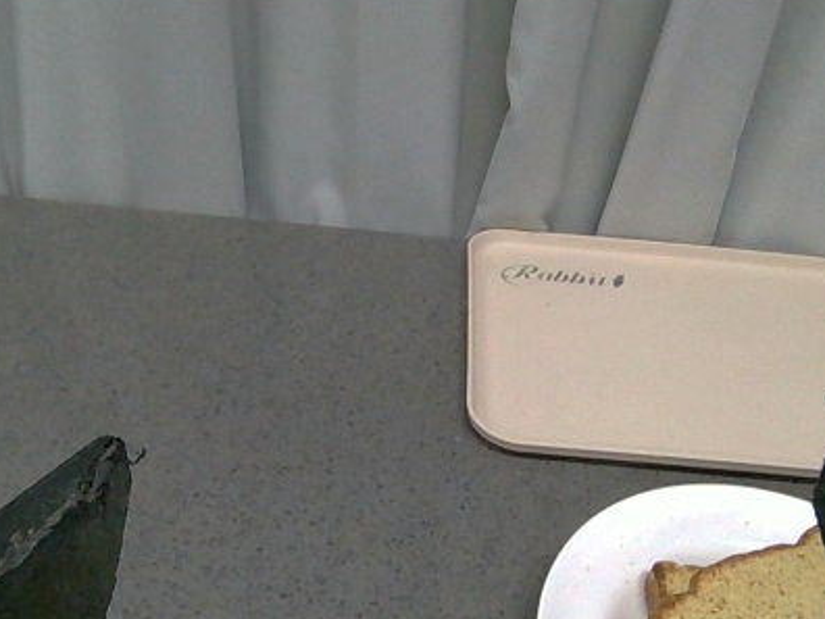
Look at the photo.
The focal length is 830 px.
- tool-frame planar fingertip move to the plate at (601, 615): right: 88 millimetres, down: 244 millimetres
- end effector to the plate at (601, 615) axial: 183 millimetres
